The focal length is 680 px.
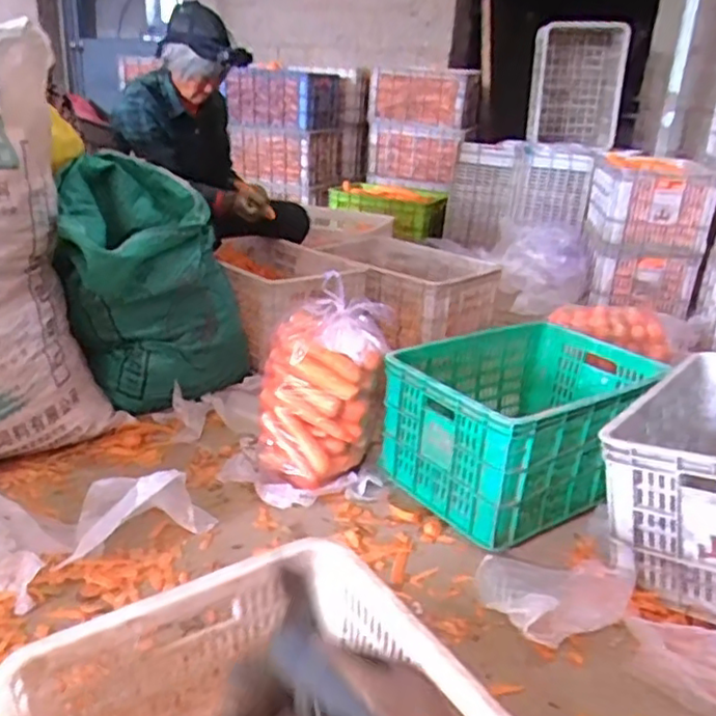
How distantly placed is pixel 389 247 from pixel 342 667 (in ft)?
6.622

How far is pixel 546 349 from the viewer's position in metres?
1.536

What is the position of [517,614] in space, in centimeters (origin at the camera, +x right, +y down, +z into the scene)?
(24.0, 38.7, 102.8)

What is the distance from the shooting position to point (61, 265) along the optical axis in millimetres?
1448

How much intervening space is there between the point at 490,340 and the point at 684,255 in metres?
1.122

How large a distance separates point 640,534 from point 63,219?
47.78 inches

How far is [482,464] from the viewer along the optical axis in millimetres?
1158

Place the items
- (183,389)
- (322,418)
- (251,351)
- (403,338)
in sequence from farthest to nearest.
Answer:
(403,338), (251,351), (183,389), (322,418)

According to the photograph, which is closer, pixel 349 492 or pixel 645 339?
pixel 349 492

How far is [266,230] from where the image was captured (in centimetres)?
216.9

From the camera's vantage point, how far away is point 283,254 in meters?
2.172

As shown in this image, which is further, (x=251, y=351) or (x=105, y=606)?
(x=251, y=351)

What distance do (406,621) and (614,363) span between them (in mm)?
1011

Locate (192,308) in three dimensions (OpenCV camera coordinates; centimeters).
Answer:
(-37.3, -11.1, 153.7)

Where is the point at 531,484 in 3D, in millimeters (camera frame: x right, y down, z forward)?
(308, 224, 1210)

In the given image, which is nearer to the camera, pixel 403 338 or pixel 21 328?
pixel 21 328

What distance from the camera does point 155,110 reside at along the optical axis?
1985 millimetres

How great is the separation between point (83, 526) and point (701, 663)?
0.971 meters

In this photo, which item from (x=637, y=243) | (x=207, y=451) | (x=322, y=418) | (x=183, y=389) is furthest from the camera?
(x=637, y=243)

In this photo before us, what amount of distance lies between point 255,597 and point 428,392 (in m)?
0.588

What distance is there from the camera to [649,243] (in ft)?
7.456

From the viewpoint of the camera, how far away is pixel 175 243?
1.462 meters

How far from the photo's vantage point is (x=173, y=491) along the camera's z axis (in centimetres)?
117.8
